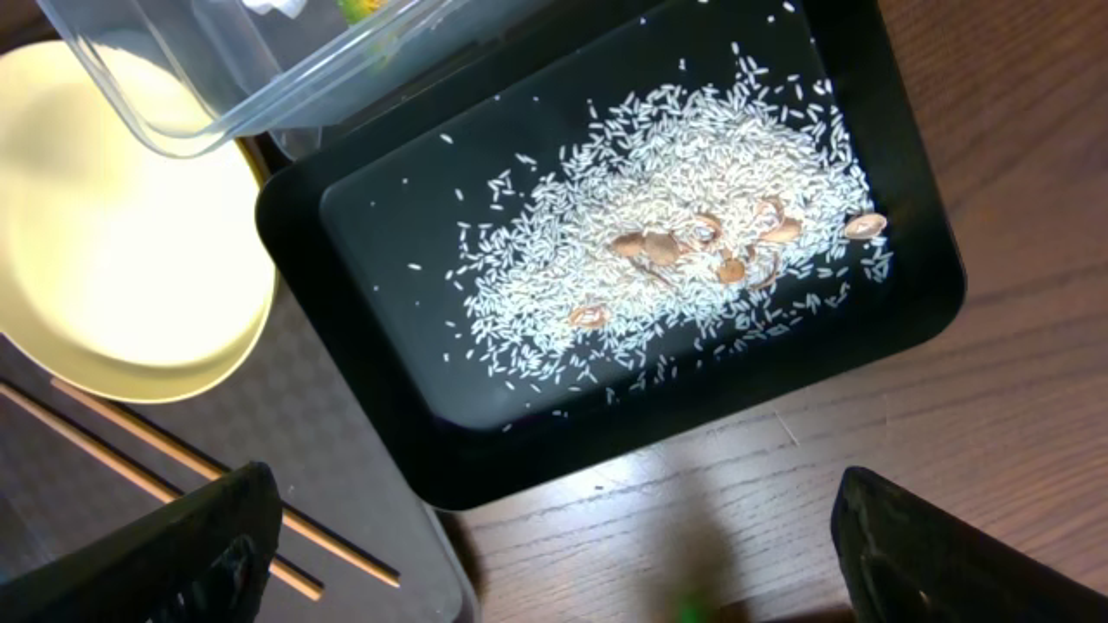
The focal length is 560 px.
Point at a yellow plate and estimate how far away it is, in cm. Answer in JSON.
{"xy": [141, 276], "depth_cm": 31.0}
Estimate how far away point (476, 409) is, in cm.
31.2
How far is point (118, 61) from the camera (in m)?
0.184
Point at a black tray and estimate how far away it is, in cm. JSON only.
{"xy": [352, 224], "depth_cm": 29.0}
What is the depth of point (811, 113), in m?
0.251
